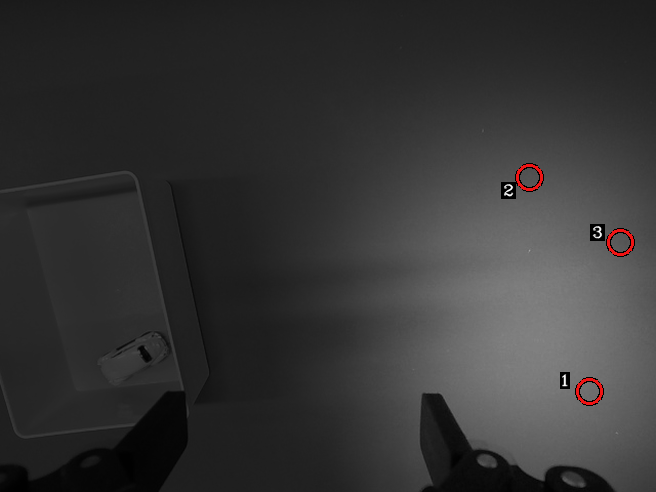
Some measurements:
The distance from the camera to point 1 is 57.5 cm.
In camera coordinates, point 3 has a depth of 53.5 cm.
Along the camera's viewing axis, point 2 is 52.7 cm out.
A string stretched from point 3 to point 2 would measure 15.6 cm.
